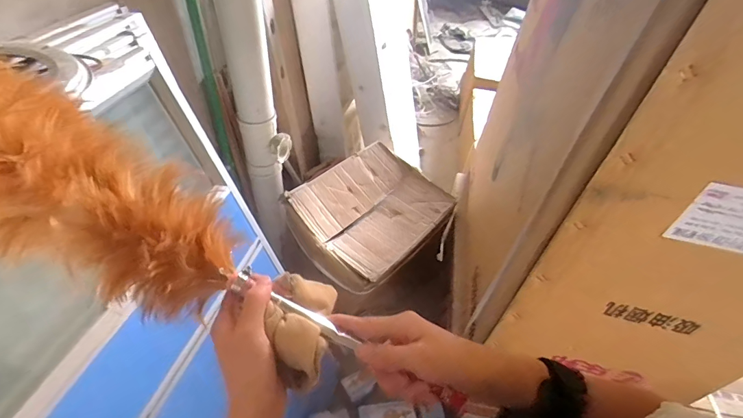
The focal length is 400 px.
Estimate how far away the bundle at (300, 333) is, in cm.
35.4
